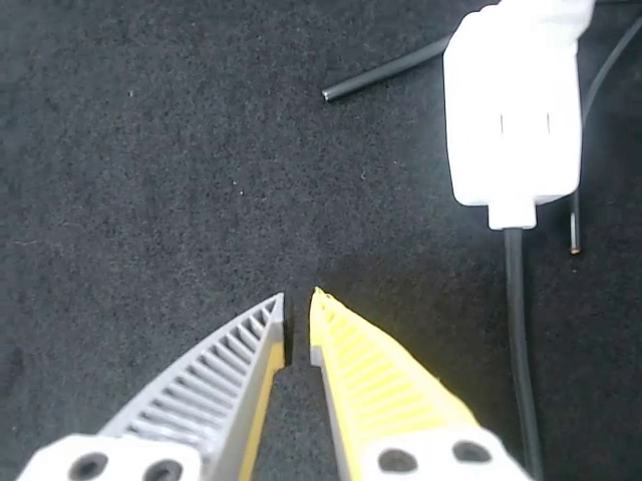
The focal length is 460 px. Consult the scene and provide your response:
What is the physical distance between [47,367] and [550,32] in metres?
0.179

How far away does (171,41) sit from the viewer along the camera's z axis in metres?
0.160

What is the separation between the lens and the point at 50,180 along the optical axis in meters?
0.162

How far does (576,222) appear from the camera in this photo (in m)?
0.131

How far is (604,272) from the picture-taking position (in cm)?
12.9

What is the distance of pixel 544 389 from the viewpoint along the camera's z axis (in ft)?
0.419

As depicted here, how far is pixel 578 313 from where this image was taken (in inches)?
5.06

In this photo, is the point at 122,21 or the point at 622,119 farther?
the point at 122,21

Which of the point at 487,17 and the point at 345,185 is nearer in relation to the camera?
the point at 487,17

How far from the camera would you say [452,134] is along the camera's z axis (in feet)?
0.417

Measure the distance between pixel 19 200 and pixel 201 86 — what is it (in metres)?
0.077

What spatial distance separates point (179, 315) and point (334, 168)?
0.069 meters

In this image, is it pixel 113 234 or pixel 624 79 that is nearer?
pixel 624 79

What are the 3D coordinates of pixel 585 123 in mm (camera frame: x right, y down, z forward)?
(80, -33, 134)

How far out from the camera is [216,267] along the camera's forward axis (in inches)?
5.83

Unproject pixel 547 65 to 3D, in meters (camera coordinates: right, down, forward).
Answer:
(0.058, -0.041, 0.112)

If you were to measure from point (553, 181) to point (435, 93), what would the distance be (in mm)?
47

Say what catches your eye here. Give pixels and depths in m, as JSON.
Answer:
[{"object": "white socket", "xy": [514, 119], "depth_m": 0.115}]
